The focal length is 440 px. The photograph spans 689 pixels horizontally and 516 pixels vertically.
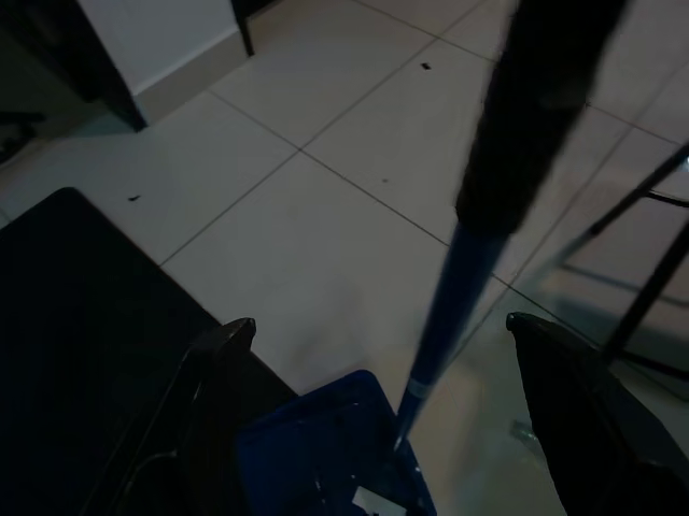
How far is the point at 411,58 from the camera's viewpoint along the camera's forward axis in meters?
1.164

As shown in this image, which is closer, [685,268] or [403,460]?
[403,460]

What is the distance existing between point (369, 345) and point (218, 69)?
2.766 ft

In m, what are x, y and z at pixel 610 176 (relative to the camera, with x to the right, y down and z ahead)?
(0.569, -0.173, 0.918)

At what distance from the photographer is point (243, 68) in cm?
119.9

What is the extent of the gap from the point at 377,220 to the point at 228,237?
0.316 m

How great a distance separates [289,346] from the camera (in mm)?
811

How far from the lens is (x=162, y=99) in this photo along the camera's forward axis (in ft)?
3.582

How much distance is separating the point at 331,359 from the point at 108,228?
1.897ft

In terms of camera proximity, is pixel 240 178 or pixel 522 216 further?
pixel 240 178

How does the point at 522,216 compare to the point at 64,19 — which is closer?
the point at 522,216

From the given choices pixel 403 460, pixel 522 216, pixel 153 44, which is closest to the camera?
pixel 522 216

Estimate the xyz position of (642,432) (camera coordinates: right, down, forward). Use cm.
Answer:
(4.6, 2.6, 6.7)

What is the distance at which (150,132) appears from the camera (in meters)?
1.100

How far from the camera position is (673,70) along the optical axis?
1052 mm

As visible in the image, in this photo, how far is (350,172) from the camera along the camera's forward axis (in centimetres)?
98.8

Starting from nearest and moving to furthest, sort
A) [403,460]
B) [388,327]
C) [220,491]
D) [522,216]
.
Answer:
[220,491], [522,216], [403,460], [388,327]

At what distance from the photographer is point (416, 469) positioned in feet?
1.944

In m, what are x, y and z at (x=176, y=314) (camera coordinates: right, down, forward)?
(-0.324, 0.110, 0.856)

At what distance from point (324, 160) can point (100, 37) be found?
533 mm

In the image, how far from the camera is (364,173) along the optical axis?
38.69 inches

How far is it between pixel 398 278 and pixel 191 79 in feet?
2.471
